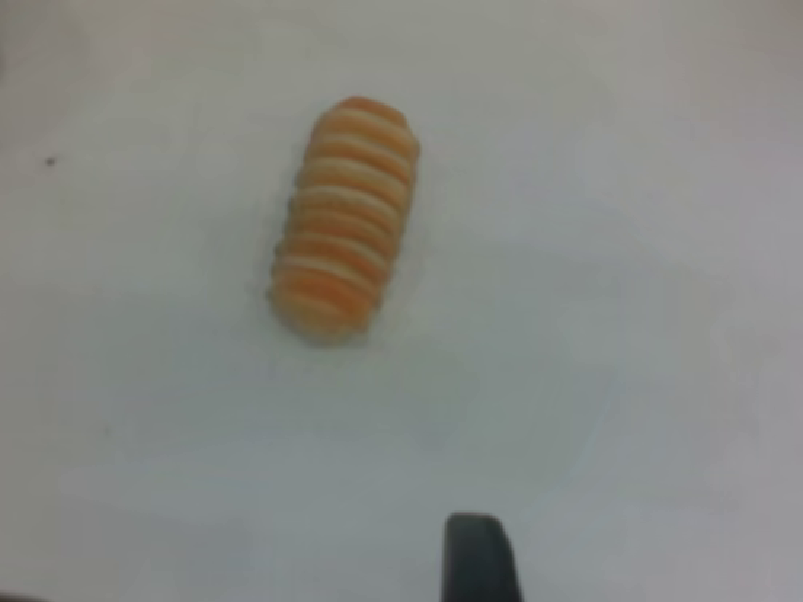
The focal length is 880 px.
[request] Would you mind estimating how wide the bread at (355, 182) is in cm?
[reply] About 6.0 centimetres
